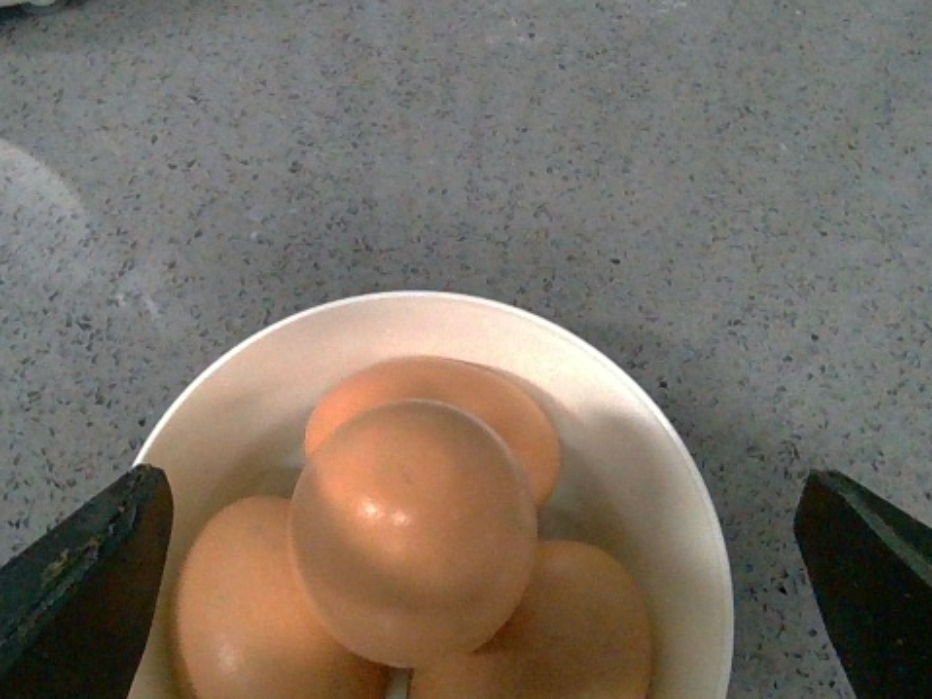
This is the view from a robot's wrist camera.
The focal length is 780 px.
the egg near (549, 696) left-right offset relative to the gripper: 1.7 centimetres right.
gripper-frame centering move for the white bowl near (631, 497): 3.9 centimetres right, then 4.4 centimetres down.
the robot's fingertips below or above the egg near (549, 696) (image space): Above.
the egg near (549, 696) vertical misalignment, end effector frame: 5.4 centimetres down.
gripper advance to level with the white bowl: 4.6 centimetres.
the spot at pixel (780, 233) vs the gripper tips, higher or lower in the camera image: Higher.
